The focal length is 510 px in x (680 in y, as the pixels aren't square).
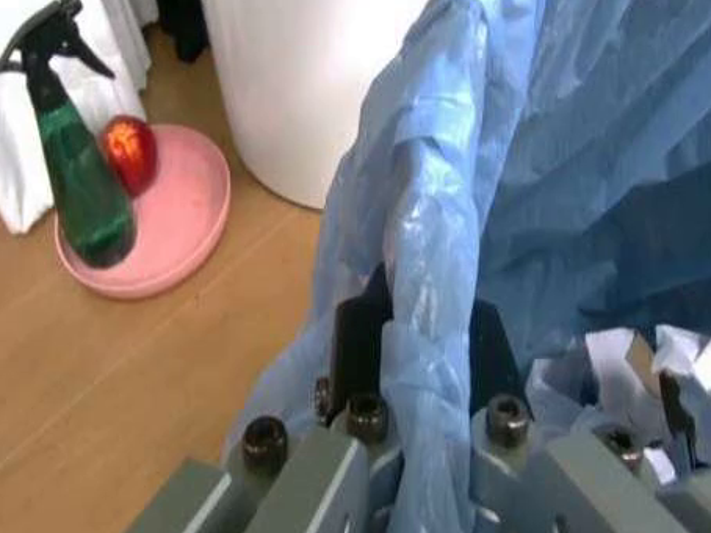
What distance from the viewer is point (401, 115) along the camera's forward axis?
111mm

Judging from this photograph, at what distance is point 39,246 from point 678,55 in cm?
68.5

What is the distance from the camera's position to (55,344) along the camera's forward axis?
570mm

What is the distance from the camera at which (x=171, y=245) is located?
0.627 m

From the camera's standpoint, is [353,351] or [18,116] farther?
[18,116]

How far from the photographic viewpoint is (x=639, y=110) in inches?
7.44

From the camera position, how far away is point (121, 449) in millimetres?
514

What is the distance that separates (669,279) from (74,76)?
602mm

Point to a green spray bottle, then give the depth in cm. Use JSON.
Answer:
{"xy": [79, 173], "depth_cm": 55.7}

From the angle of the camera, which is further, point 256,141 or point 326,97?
point 256,141

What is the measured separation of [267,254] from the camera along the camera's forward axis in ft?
2.057

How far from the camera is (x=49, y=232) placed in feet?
2.118

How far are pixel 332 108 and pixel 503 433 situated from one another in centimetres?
49.3

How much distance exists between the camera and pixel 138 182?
64.2 cm

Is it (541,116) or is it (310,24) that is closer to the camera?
(541,116)

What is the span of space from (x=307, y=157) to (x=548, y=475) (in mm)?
548

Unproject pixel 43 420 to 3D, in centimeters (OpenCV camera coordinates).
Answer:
(-32.5, 12.0, 52.7)

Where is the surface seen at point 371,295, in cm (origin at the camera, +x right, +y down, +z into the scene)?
(0.4, 0.5, 12.0)
